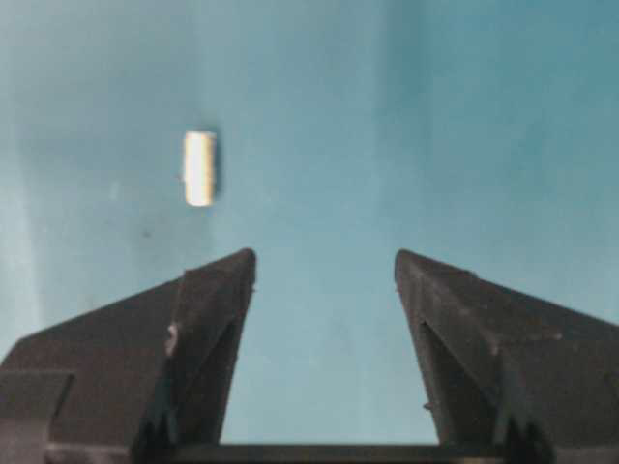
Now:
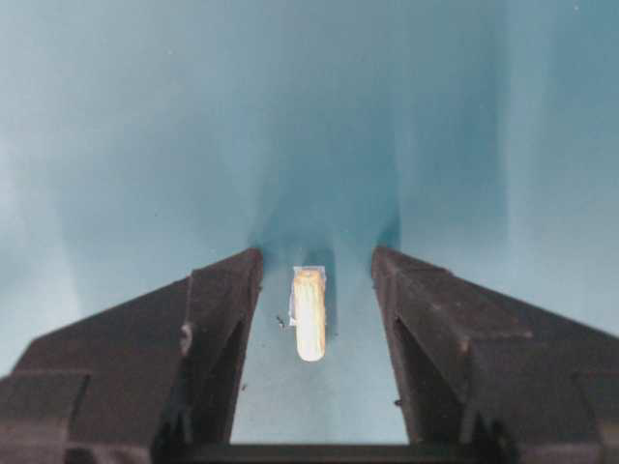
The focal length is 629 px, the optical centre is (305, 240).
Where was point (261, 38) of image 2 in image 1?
out of view
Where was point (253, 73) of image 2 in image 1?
out of view
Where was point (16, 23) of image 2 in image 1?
out of view
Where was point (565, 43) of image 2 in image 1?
out of view
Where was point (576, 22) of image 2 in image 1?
out of view
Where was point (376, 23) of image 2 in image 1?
out of view
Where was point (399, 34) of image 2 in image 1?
out of view
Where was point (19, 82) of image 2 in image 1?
out of view
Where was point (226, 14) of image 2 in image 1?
out of view
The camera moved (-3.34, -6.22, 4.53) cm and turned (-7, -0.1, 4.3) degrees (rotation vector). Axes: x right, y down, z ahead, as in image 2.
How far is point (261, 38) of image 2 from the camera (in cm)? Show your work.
Match in image 1: out of view, so can't triangulate
Depth by eye ≈ 14.9 cm
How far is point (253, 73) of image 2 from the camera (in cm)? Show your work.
Match in image 1: out of view, so can't triangulate
Depth by eye ≈ 15.2 cm
